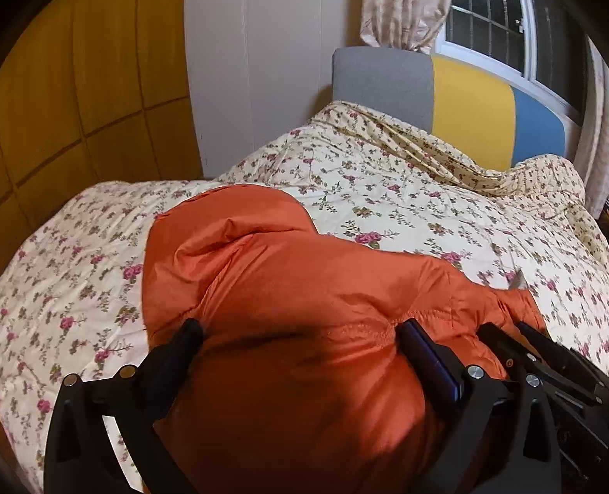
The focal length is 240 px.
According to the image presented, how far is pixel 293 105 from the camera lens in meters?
1.094

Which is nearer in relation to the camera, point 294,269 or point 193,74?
point 294,269

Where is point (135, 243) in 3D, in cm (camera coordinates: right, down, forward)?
(-22.1, -0.7, 25.7)

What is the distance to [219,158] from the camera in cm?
142.7

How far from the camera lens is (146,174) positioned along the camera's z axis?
1027mm

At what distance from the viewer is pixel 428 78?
0.616 m

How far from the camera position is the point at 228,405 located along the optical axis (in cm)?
7.0

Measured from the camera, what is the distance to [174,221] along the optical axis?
0.117 m

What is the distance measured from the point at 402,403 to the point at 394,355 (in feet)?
0.075

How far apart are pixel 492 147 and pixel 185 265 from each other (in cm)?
100.9

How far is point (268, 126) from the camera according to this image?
1210 mm

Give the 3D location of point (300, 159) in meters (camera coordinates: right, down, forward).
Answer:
(-0.008, -0.188, 0.493)

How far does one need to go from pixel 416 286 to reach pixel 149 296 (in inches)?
5.19

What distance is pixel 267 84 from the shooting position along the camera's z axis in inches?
41.19

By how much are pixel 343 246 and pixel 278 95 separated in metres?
1.263

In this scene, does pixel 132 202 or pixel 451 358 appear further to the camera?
pixel 132 202

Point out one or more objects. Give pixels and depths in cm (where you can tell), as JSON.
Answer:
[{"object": "window", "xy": [492, 31]}, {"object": "curtain", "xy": [400, 20]}, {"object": "orange puffy jacket", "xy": [302, 291], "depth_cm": 9.4}]

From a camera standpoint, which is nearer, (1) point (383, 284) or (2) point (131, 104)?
(1) point (383, 284)
